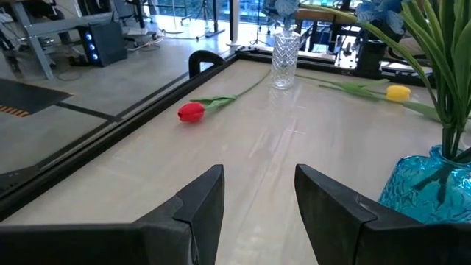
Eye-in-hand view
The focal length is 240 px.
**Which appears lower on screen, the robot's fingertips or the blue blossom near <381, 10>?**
the robot's fingertips

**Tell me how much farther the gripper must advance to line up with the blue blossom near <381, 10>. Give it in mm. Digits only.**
99

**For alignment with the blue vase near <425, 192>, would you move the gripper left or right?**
right

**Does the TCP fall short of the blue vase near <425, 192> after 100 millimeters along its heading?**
no

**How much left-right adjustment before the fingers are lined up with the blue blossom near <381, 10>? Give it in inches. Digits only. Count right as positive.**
3.8

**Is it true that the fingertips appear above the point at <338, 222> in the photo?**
yes

